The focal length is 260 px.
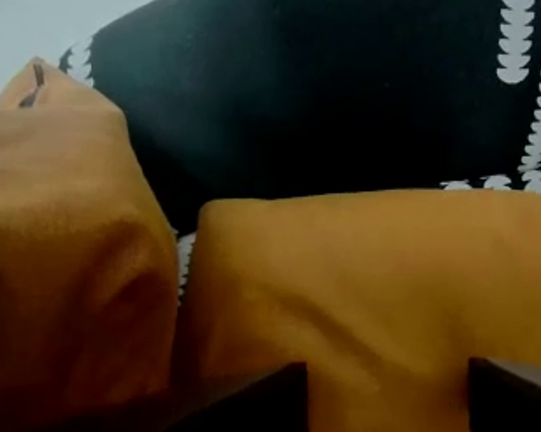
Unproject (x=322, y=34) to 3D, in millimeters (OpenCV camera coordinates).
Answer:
(40, -193, 253)

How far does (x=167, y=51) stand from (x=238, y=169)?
16.4 cm

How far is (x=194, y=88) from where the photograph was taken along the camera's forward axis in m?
0.314

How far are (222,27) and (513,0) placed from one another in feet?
1.072

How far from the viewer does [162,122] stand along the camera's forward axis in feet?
1.125

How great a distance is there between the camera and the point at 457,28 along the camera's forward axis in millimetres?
204

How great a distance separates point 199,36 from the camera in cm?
28.4

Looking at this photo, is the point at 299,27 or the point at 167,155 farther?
the point at 167,155

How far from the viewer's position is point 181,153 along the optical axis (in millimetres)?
363

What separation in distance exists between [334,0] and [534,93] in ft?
0.893

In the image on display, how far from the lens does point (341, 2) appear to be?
0.760 feet

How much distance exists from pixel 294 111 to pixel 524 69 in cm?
28.9

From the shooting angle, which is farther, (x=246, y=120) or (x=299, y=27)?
(x=246, y=120)

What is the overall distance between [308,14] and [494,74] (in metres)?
0.225

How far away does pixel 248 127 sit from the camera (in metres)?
0.327

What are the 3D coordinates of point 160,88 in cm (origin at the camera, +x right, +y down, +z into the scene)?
(-13.8, -14.8, 32.1)

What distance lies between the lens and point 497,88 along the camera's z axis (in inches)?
8.63

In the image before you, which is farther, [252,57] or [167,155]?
[167,155]

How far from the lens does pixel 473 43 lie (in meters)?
0.205

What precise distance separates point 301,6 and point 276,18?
0.093 ft

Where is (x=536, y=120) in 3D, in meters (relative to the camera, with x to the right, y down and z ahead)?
(0.334, -0.142, 0.219)
